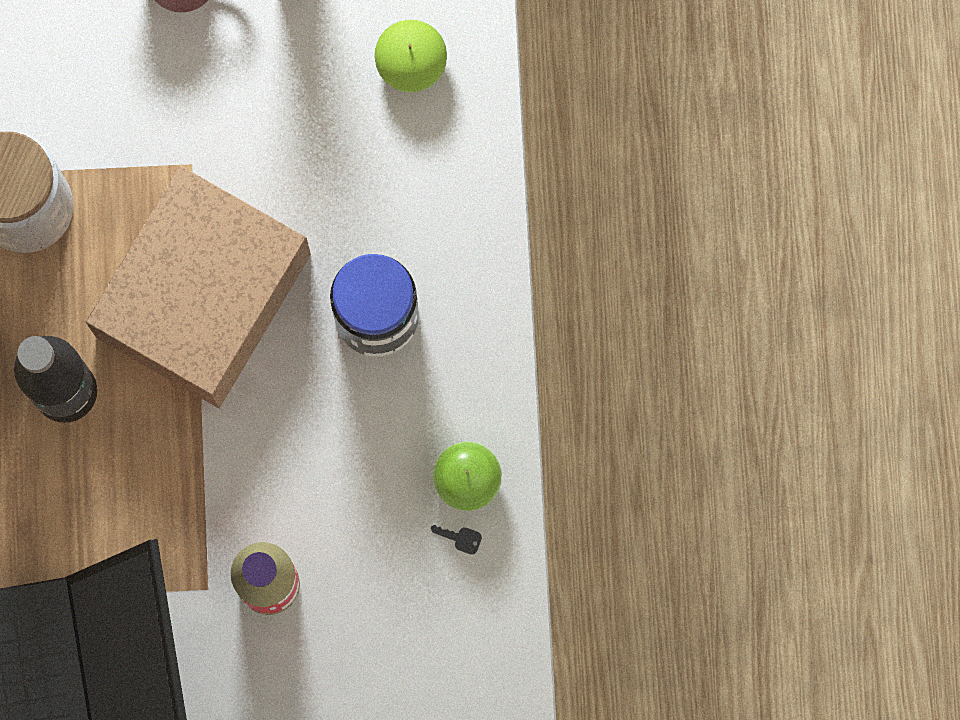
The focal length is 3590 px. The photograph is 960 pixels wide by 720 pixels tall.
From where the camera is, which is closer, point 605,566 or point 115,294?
point 115,294

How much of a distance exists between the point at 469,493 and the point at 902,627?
109.3 cm

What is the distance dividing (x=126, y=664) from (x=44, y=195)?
1.400 ft

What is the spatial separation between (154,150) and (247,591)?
17.89 inches

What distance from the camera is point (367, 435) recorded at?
10.975 ft

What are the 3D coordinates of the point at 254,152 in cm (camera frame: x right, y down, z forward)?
(-21.2, -19.5, 338.6)

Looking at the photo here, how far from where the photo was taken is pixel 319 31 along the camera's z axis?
11.165 ft

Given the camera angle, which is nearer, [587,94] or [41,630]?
[41,630]

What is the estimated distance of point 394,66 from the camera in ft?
10.957

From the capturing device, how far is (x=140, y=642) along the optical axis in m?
3.174

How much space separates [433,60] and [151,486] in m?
0.475

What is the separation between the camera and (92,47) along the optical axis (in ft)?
11.158

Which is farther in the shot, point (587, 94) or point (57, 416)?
point (587, 94)

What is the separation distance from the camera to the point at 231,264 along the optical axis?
10.750ft

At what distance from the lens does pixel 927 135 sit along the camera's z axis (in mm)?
4321

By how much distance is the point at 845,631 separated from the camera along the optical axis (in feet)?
13.881

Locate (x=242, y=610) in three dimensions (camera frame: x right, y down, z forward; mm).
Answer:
(-219, 231, 3321)
